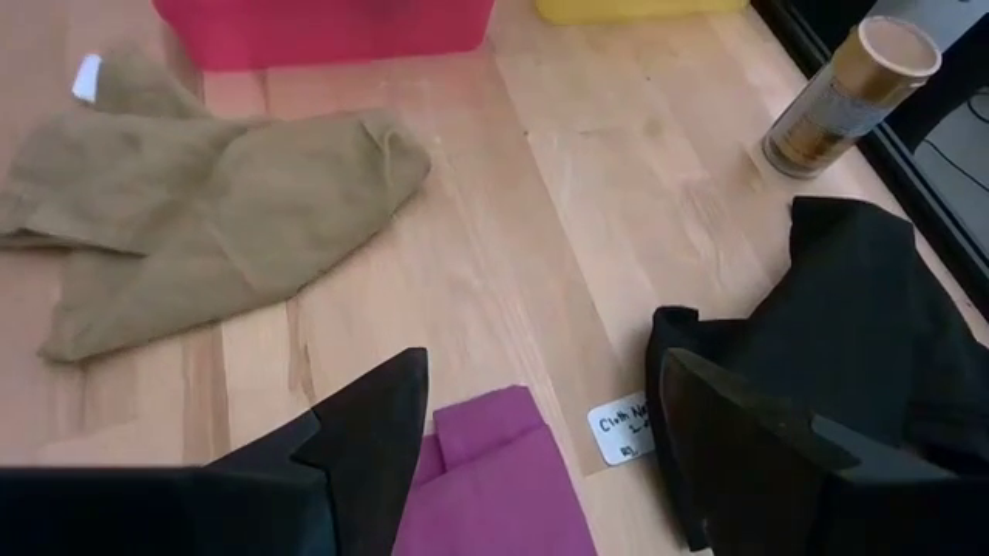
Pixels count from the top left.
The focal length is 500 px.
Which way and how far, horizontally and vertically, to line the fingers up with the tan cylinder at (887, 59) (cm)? 25.0 cm right, 7.8 cm up
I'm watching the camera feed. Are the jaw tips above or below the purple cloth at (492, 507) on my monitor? above
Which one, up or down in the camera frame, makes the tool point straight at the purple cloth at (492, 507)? down
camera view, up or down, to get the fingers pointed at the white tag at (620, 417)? down
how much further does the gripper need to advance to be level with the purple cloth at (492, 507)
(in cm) 9.4 cm
